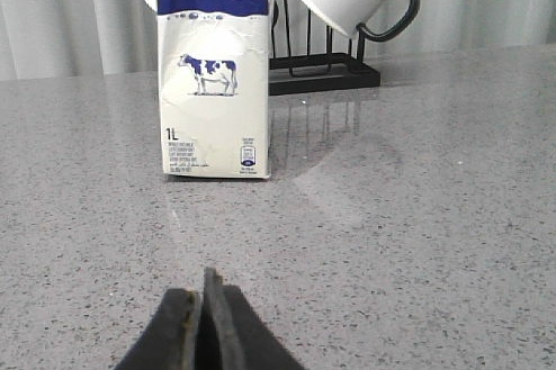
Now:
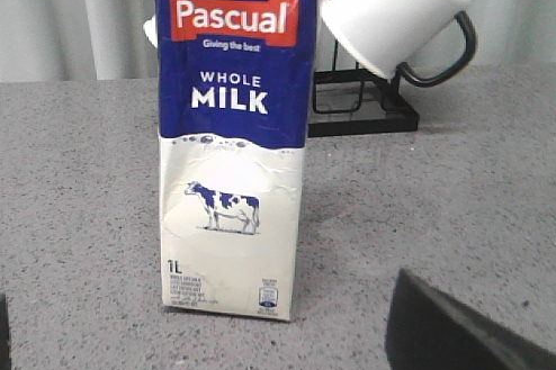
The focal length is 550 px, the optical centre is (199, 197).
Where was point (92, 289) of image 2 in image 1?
[105, 175]
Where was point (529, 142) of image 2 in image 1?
[473, 87]
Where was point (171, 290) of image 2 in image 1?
[170, 157]
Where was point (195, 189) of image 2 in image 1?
[186, 61]
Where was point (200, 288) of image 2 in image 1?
[193, 152]
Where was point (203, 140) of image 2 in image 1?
[190, 16]
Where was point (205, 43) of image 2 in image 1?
out of view
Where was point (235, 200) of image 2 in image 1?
[217, 66]
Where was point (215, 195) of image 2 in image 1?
[201, 63]
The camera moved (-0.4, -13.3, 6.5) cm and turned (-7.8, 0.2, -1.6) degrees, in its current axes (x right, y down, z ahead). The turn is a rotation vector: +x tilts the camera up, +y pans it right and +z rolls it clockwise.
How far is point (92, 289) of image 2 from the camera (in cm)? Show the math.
Match in image 1: (105, 175)
Lens distortion: small
Corrected for the turn = (105, 175) rotated by (7.8, -0.2, 1.6) degrees = (103, 96)
Parallax in y = 96 - 289 = -193 px
Pixels from centre = 96 - 197 = -101 px
Depth = (focal length * move down - pixels from centre * move ahead) / parallax = (550 * (-13.3) - (-101) * 6.5) / (-193) = (-7315 - (-656.5)) / (-193) = -6658.5 / (-193) = 34.5 cm
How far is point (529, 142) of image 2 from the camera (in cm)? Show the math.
Match in image 1: (473, 87)
Lens distortion: small
Corrected for the turn = (473, 87) rotated by (7.8, -0.2, 1.6) degrees = (485, 15)
Parallax in y = 15 - 142 = -127 px
Pixels from centre = 15 - 197 = -182 px
Depth = (focal length * move down - pixels from centre * move ahead) / parallax = (550 * (-13.3) - (-182) * 6.5) / (-127) = (-7315 - (-1183)) / (-127) = -6132 / (-127) = 48.3 cm
